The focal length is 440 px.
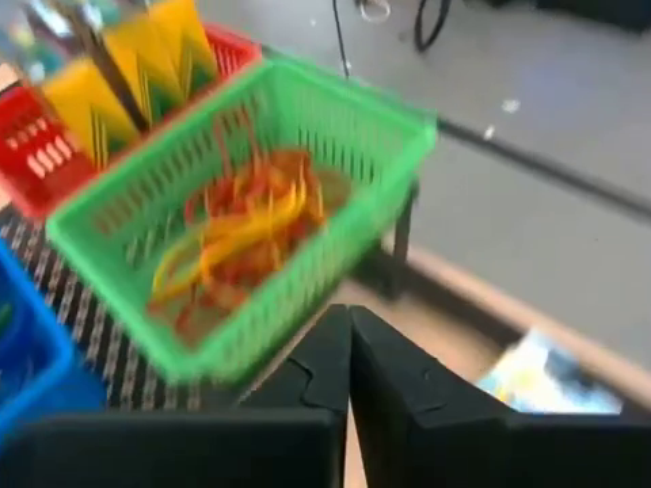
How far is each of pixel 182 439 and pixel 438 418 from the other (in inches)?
1.42

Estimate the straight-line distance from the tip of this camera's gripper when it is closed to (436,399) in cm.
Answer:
4.8

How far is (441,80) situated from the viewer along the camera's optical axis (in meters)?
1.804

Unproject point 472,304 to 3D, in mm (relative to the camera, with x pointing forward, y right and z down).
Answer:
(339, 112, 46)

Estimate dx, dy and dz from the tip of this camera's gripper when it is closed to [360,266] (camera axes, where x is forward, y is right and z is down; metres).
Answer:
(0.276, 0.023, 0.000)

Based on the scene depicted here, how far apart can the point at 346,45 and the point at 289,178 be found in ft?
6.579

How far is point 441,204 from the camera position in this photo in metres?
1.453

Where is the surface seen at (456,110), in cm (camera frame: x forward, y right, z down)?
(169.5, 49.9, -51.0)

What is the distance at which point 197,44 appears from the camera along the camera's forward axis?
0.237 meters

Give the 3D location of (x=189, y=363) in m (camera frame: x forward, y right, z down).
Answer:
(0.151, -0.047, 0.042)

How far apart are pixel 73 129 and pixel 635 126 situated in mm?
1838

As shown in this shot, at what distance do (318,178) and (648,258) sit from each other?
4.511 feet

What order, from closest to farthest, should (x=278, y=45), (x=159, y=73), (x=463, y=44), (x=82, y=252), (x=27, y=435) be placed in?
(x=27, y=435), (x=82, y=252), (x=159, y=73), (x=463, y=44), (x=278, y=45)

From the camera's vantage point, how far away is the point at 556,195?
1.420 m

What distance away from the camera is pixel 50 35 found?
0.203 meters

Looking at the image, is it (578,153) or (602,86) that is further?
(602,86)

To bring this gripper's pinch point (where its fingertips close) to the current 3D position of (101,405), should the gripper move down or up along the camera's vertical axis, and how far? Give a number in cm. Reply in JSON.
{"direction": "down", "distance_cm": 5.5}

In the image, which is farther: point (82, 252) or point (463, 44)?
point (463, 44)

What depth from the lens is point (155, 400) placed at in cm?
20.3

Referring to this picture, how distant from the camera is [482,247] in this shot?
1345 millimetres

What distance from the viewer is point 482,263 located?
1315 mm

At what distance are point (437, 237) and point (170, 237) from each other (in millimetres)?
1219

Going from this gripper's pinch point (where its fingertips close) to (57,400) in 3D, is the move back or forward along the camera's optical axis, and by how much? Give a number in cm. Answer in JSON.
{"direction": "forward", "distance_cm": 5.3}

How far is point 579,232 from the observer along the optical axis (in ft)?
4.388

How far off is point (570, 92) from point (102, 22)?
1.868m

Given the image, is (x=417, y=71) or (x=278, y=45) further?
(x=278, y=45)

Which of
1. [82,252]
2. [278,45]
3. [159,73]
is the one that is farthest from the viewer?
[278,45]
